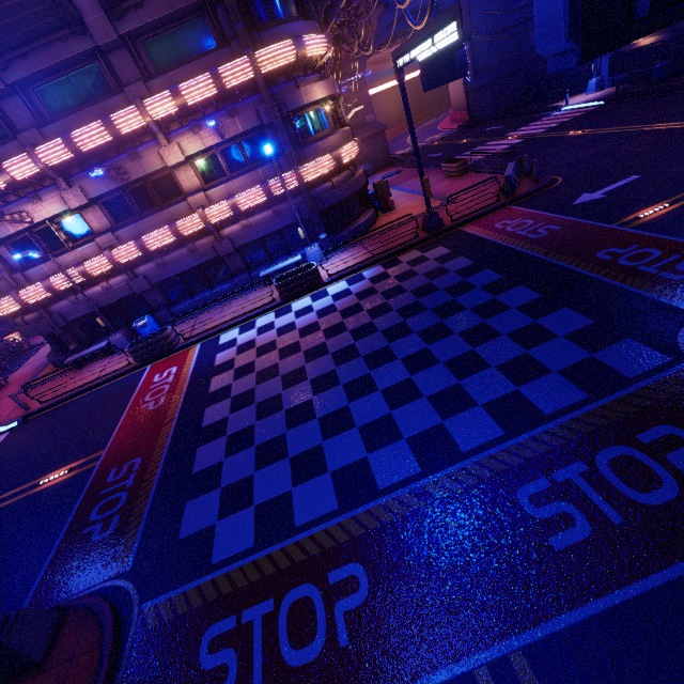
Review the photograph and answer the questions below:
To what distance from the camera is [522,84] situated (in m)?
37.3

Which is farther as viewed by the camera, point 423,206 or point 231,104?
point 423,206

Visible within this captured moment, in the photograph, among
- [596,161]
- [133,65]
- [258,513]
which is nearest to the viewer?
[258,513]

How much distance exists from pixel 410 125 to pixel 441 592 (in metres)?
16.2

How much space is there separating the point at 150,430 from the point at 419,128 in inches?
2635

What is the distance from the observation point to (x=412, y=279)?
13.8 metres

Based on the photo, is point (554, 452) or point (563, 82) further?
point (563, 82)

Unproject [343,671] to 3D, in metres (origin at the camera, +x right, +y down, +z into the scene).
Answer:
(0.02, 4.59, 4.76)

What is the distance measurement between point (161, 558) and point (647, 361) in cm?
1094

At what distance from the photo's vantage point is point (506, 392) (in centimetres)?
761

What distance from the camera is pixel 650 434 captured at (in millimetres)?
5832

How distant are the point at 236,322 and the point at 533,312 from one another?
491 inches

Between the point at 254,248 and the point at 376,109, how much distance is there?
58.3m

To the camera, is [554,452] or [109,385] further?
[109,385]

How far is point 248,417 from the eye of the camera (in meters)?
10.3

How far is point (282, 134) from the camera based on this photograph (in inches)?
657

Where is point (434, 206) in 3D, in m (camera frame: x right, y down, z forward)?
(5.36, -7.83, 19.81)

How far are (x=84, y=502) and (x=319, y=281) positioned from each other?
11792mm

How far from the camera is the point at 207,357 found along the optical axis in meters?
14.7

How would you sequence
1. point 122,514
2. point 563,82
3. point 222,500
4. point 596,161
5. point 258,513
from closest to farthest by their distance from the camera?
point 258,513 < point 222,500 < point 122,514 < point 596,161 < point 563,82

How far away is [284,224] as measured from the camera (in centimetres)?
1875

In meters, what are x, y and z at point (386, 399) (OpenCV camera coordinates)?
(1.14, 1.47, 8.79)

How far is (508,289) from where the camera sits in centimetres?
1083
